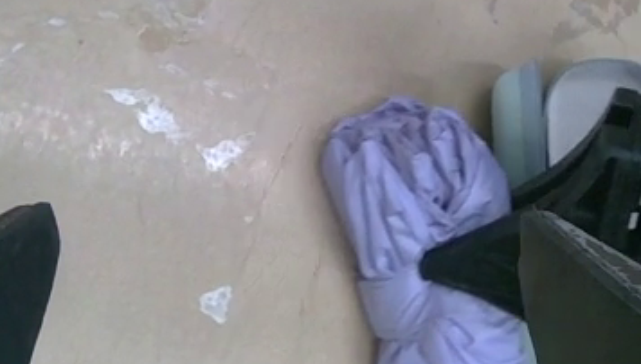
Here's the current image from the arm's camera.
Can you tell me whether point (315, 206) or point (85, 80) is closer to the camera?
Answer:
point (85, 80)
How far from the camera would you say point (195, 251) is? No need to be exact.
Answer:
0.37 metres
Based on this photo, what's the distance between point (478, 312) and point (315, 206)? No need to be exact.
Answer:
0.09 metres
Measured from the camera, is point (614, 157) farther than point (469, 213)? True or false?
Answer:
false
For this image, determine the depth of point (418, 263). No need to be exact.
Answer:
0.37 metres
